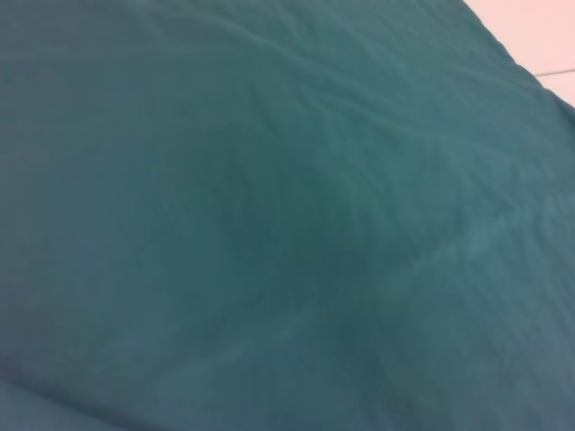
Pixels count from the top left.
camera to the blue shirt @ (287, 216) distance pls -> 323 mm
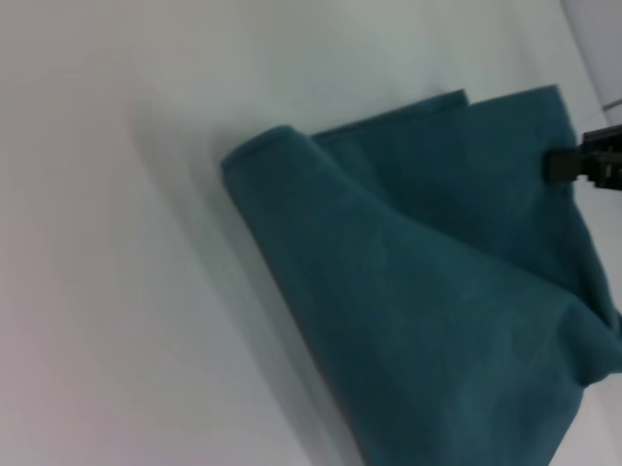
camera to the spot at (127, 378) distance pls -> 209 mm
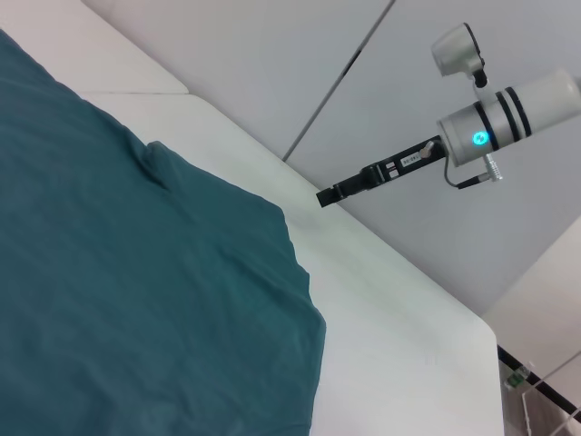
camera to the spot at (183, 152) distance pls -> 643 mm
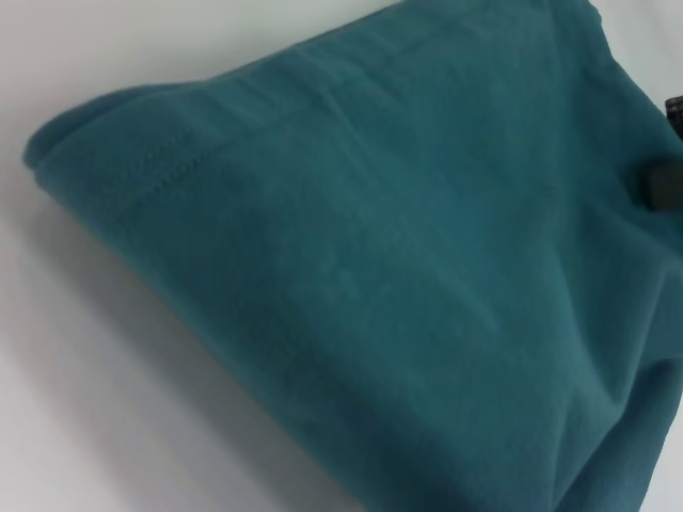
camera to the spot at (49, 142) distance pls -> 150 mm
